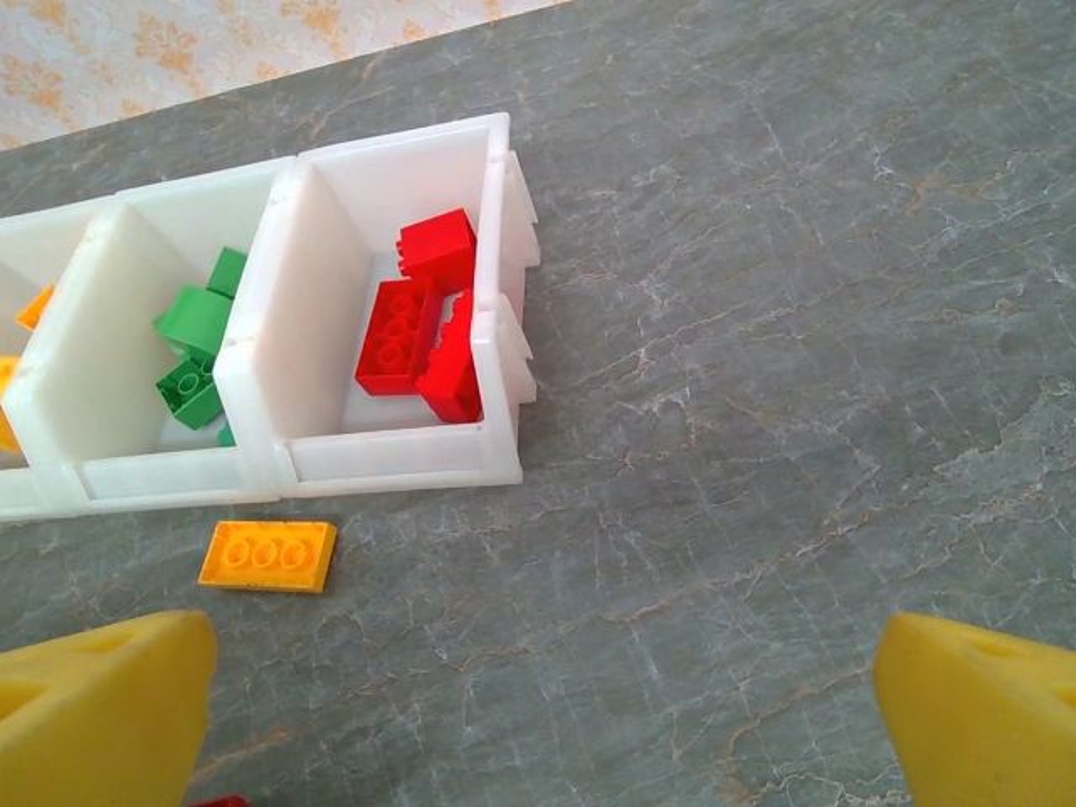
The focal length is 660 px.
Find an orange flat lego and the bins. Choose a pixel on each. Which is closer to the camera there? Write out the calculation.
Orange flat lego: at (266, 557), depth ≈ 31.8 cm
Bins: at (395, 456), depth ≈ 28.7 cm
Comparison: 28.7 < 31.8
Answer: bins
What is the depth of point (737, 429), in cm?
30.1
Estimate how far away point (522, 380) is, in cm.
30.5
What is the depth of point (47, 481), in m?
0.326
